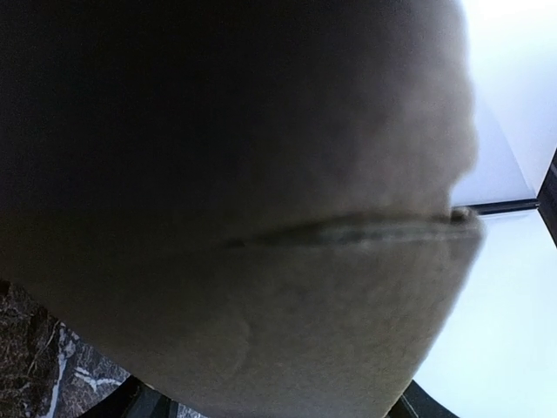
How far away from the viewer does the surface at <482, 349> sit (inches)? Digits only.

23.4

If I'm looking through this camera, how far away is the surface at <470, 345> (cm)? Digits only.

61.8

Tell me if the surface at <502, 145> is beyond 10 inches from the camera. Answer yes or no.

yes

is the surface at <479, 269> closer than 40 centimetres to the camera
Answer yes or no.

no

